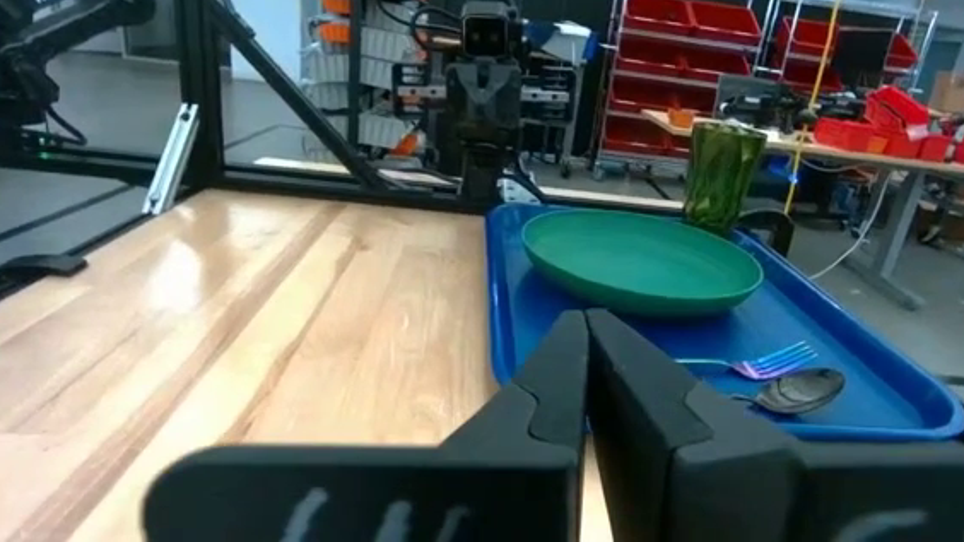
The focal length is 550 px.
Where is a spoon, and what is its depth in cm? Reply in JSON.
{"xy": [800, 390], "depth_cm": 39.8}
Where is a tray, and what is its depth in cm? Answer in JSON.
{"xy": [894, 406], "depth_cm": 42.4}
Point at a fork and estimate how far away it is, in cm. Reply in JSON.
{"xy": [773, 365], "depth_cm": 45.1}
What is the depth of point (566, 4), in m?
3.870
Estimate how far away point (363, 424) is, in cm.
33.8
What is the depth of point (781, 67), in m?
3.782
